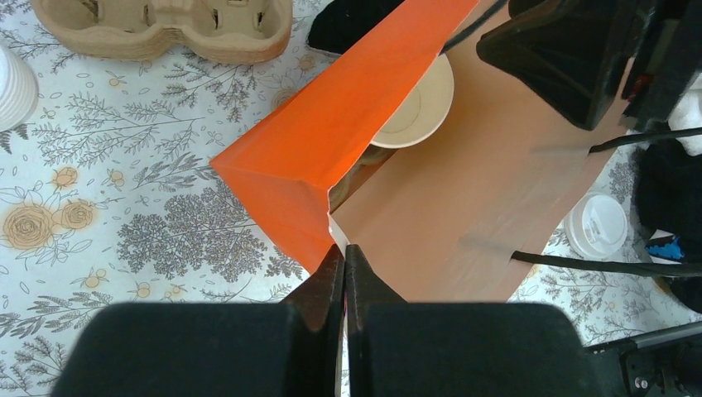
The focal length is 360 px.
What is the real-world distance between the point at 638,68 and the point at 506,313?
0.170 m

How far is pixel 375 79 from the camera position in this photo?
0.180 metres

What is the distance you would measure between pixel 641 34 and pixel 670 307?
54.1 cm

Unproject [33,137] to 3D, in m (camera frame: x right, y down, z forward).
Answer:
(-0.312, -0.063, 0.344)

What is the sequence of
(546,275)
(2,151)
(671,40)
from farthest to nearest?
(546,275) > (2,151) > (671,40)

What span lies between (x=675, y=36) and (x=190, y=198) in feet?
1.242

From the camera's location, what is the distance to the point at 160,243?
1.181 ft

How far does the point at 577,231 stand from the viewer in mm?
459

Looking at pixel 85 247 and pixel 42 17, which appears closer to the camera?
pixel 42 17

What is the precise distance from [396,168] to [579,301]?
324mm

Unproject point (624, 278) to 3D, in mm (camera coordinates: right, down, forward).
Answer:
(372, 104, 482)

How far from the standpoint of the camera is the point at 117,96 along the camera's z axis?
36.4cm

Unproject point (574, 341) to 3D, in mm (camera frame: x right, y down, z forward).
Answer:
(20, 13, 32)

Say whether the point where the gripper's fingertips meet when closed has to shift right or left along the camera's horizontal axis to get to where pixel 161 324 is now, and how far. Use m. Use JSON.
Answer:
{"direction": "left", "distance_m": 0.016}

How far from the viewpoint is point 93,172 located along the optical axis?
35.2cm

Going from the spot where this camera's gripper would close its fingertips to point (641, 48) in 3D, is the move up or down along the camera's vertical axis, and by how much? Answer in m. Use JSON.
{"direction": "up", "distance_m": 0.078}

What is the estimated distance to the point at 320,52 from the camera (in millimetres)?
415

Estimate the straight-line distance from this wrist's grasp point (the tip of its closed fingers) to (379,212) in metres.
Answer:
0.178

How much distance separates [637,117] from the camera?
0.151 meters

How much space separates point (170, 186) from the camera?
367 millimetres

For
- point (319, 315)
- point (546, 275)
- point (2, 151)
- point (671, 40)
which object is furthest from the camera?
point (546, 275)

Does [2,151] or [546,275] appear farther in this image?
[546,275]

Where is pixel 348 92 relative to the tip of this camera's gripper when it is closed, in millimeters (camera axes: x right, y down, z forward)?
(0, -77, 38)

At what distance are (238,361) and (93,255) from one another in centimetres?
40.1

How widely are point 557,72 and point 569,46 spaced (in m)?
0.018

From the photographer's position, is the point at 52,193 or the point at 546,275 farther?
the point at 546,275

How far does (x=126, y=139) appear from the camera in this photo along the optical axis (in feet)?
1.187
